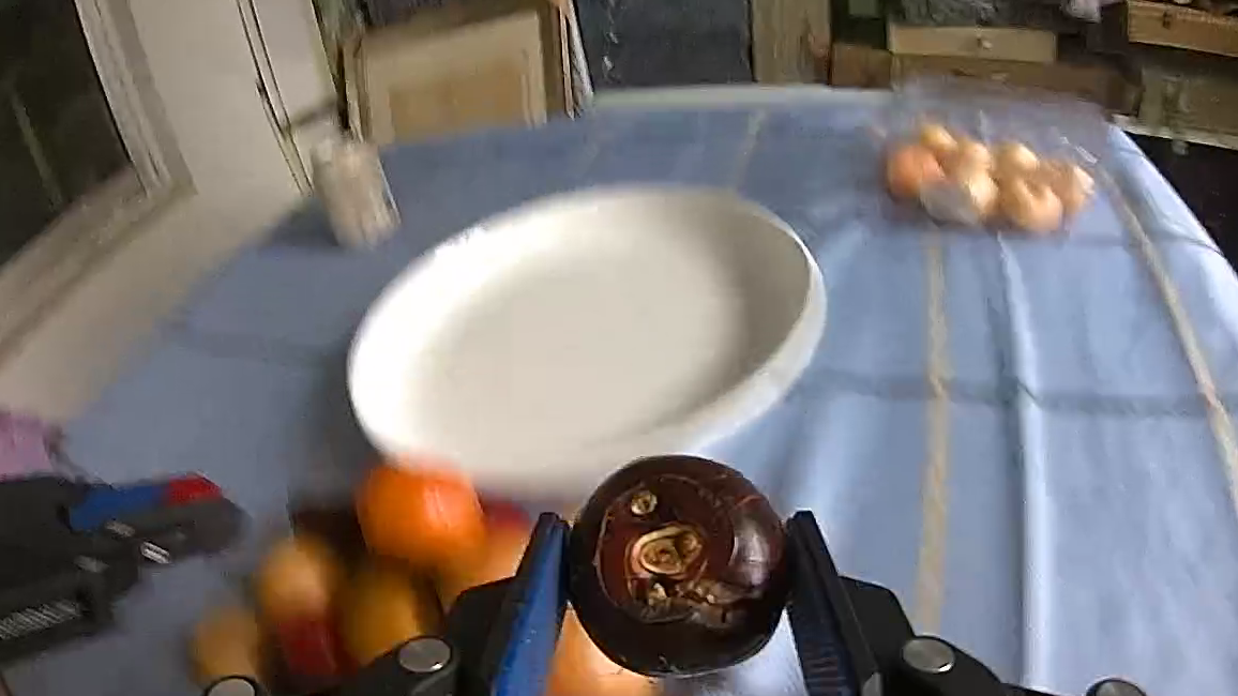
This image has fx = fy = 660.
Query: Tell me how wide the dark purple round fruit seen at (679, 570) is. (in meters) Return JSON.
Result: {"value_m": 0.037}
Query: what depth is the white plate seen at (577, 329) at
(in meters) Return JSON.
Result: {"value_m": 0.375}
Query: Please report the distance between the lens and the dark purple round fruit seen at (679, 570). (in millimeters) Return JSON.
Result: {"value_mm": 103}
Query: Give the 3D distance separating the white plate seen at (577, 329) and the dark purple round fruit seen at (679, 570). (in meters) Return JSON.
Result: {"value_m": 0.283}
